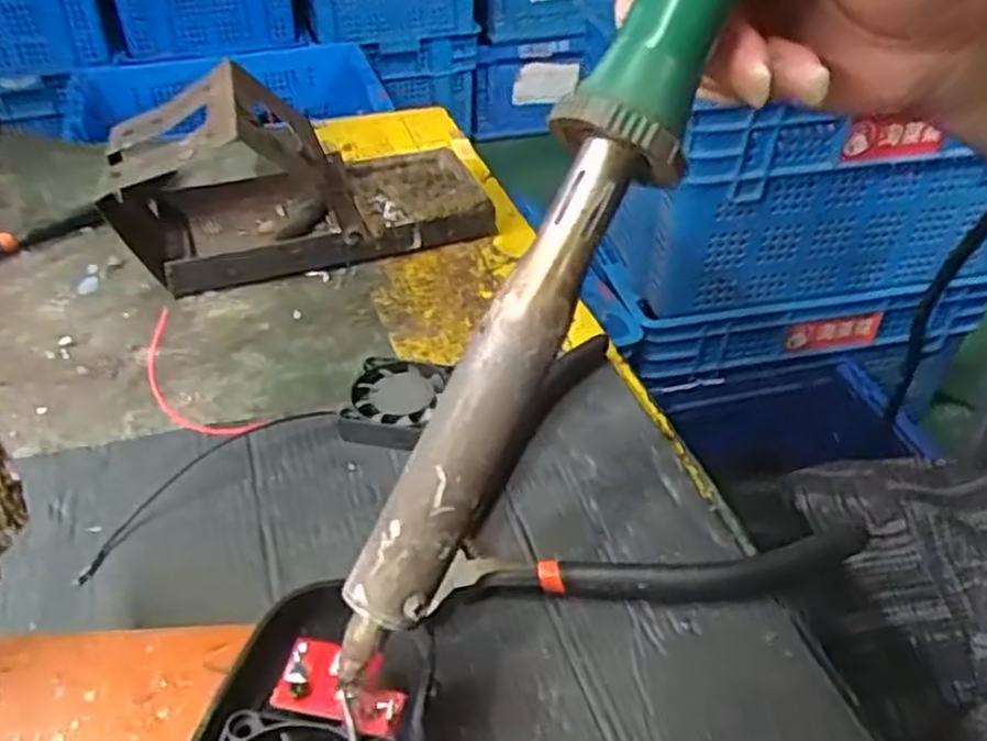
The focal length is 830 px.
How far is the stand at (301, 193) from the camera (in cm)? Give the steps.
Edge pixels: (106, 219), (451, 155)
Real size ≈ 17.1 cm
Apparent size = √((451 - 106)² + (219 - 155)²) = 351 px
Depth = focal length × real size / apparent size = 830 × 17.1 / 351 = 40.4 cm
